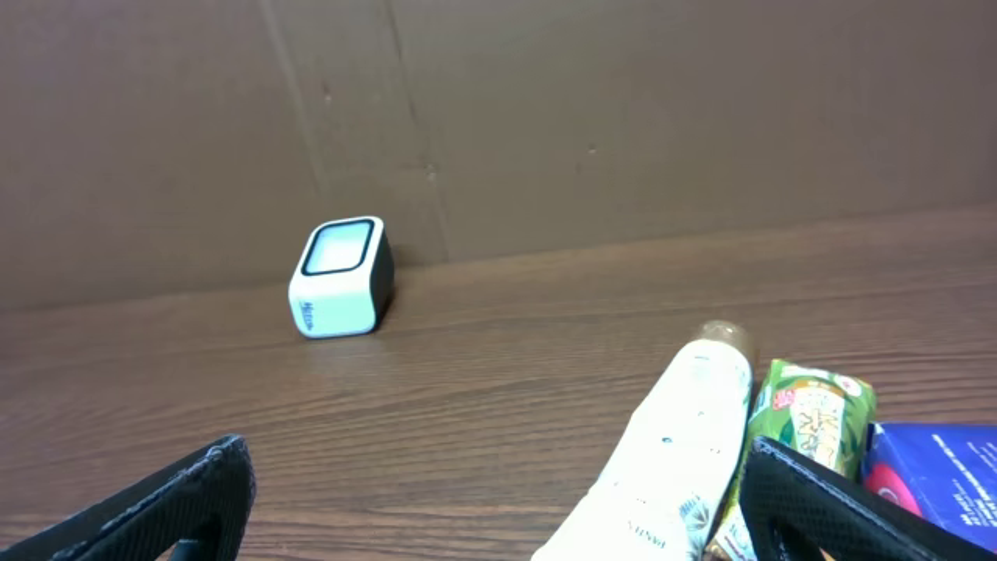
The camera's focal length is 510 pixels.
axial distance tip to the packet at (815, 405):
14.3 cm
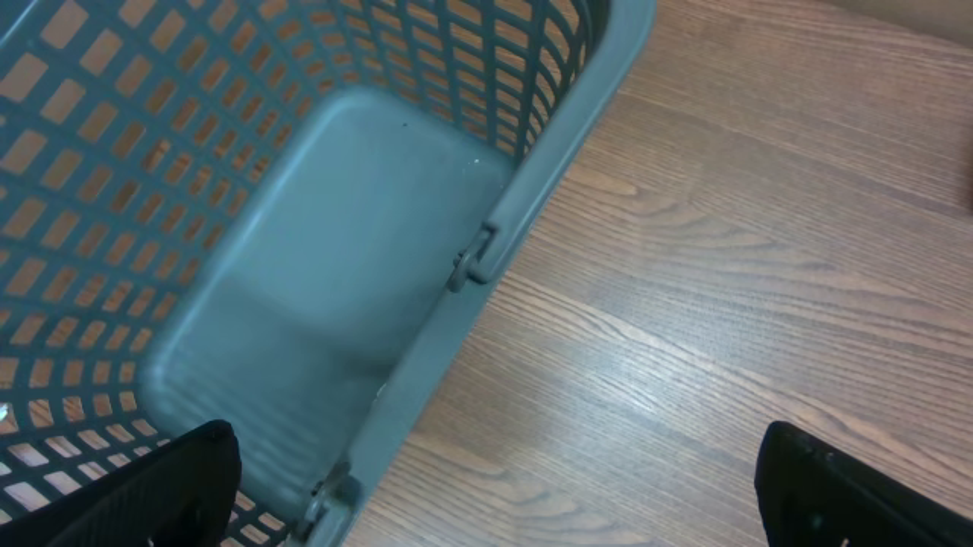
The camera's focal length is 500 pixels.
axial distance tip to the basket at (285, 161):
39.7 cm
